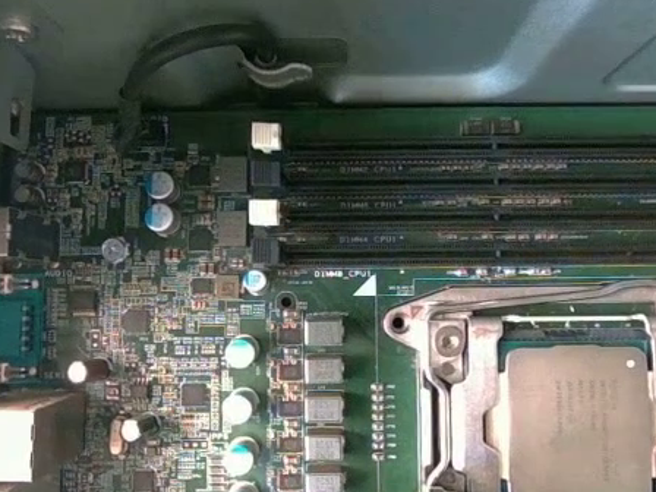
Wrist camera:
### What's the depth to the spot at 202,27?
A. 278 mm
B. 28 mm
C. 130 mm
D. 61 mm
C

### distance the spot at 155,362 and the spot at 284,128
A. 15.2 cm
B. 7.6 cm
B

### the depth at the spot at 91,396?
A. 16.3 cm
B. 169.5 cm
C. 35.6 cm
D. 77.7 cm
A

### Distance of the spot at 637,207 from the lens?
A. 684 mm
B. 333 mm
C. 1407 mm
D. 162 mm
D

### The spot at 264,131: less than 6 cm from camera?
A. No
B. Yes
A

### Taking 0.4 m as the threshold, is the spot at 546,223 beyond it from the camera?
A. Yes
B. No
B

